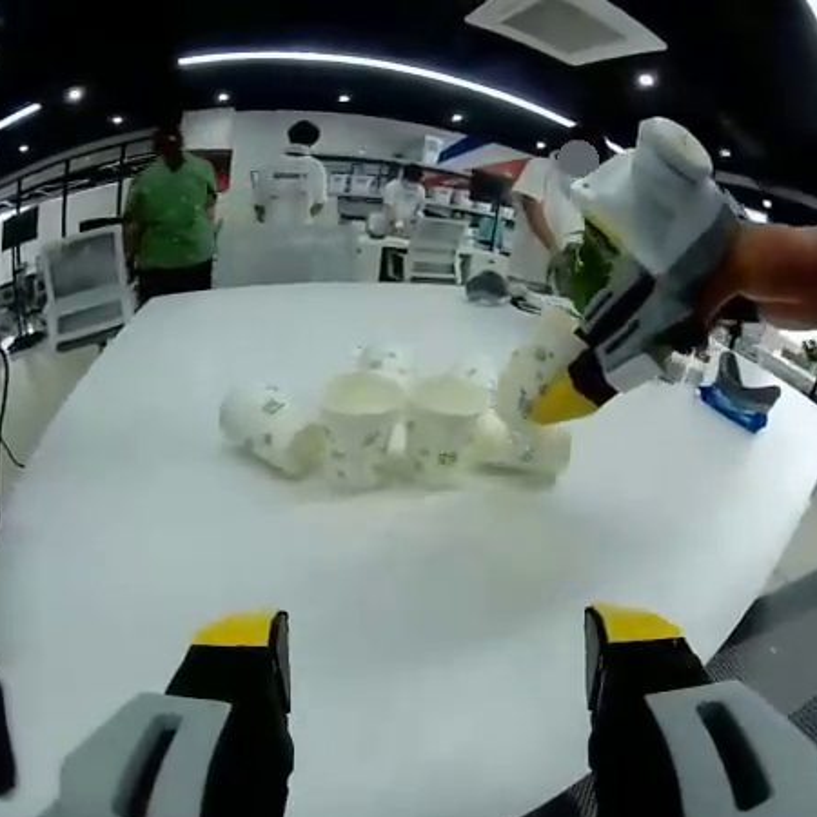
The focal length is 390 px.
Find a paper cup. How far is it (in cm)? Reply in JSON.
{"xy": [362, 407], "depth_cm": 30.6}
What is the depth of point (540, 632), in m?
0.23
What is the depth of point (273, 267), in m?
0.99
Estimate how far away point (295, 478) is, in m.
0.34
